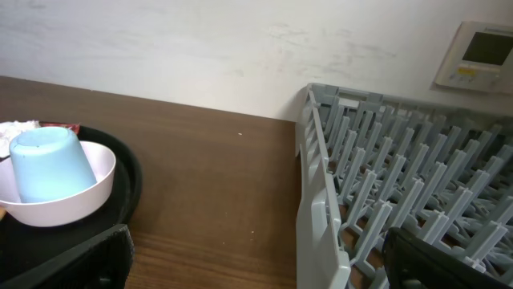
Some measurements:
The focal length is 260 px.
[request] hmm, the white bowl located at (54, 213)... left of my hand or right?
[reply] Left, I think.
[request] hmm, the blue cup located at (54, 175)... left of my hand or right?
[reply] Left, I think.
[request] Along the direction of approach, how far does the white bowl located at (54, 213) lie ahead of the tips? Report lengths in inches.
[reply] 5.4 inches more.
[request] how far do the fingers have to go forward to get to the blue cup located at (54, 175)
Report lengths in inches.
[reply] Around 6.0 inches to go.
